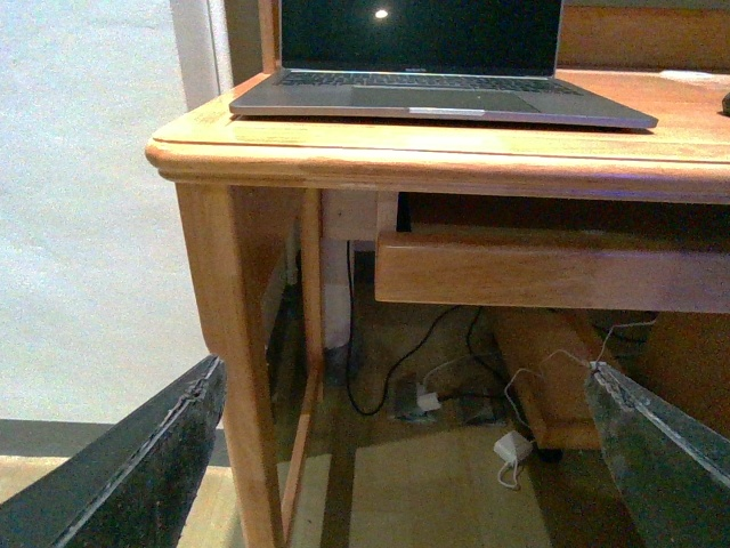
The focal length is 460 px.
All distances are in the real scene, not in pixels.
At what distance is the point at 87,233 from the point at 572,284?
0.629 metres

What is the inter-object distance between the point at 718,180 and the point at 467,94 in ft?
0.617

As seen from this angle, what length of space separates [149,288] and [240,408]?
0.363 m

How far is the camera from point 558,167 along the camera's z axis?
26.3cm

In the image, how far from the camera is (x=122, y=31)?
512 mm

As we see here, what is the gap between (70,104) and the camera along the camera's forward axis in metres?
0.551

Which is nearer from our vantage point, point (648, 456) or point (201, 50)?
point (648, 456)

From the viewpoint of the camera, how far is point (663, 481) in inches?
3.07

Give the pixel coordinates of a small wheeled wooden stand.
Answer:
(549, 378)

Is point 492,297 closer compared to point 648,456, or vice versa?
point 648,456

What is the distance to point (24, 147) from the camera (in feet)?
1.895

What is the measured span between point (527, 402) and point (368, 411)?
0.377m

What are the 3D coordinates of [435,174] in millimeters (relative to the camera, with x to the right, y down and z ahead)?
(41, -62, 267)

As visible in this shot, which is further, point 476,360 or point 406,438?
point 476,360

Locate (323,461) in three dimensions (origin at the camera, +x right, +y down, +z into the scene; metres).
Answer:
(-0.088, 0.384, 0.963)

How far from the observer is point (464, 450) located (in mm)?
1011

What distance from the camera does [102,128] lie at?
0.566 metres

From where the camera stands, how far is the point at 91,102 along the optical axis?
1.806 feet
